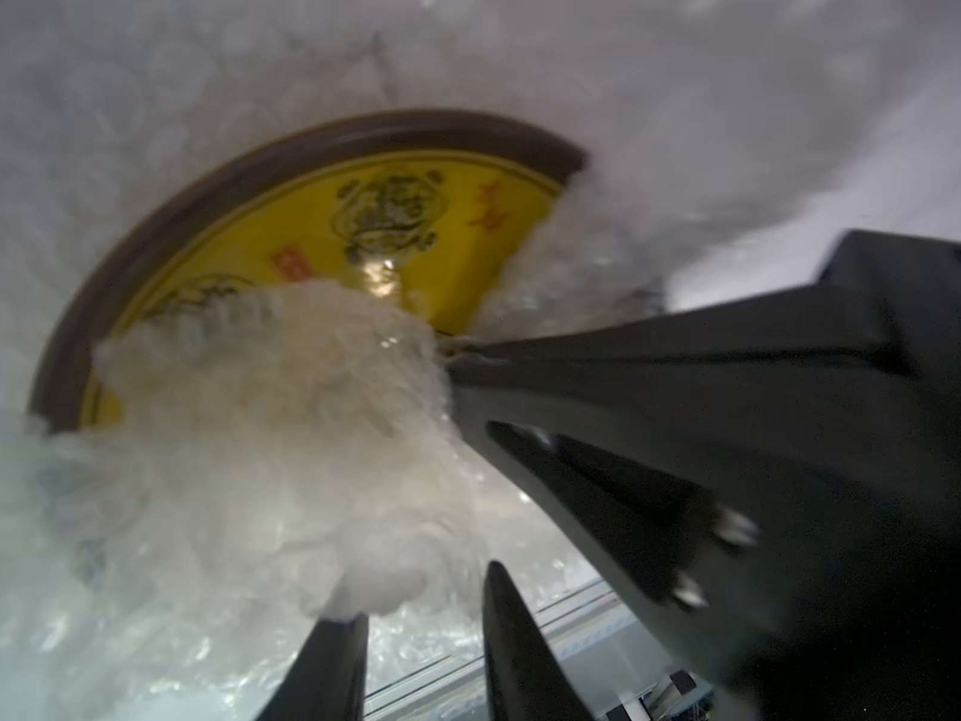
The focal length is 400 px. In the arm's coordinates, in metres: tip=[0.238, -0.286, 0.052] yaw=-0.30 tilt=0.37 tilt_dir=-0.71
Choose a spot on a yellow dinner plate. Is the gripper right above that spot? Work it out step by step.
Yellow dinner plate: at (412, 249)
Spot straight below the gripper: (390, 452)
Error right in the image: about 0.009 m
Error up in the image: about 0.061 m
Image right, in the arm's axes = (cos(yaw), sin(yaw)) = (cos(-0.30), sin(-0.30)) = (0.955, -0.296)
Image up, in the arm's axes = (-sin(yaw), cos(yaw)) = (0.296, 0.955)
Move = error right * image right + error up * image up = 0.009 * (0.955, -0.296) + 0.061 * (0.296, 0.955) = (0.027, 0.056) m
Target = tip + move = (0.238, -0.286) + (0.027, 0.056) = (0.265, -0.230) m
Distance to move = sqrt(0.027^2 + 0.056^2) = 0.062 m
Lined up (within 0.02 m)? 0.062 >= 0.02, so no
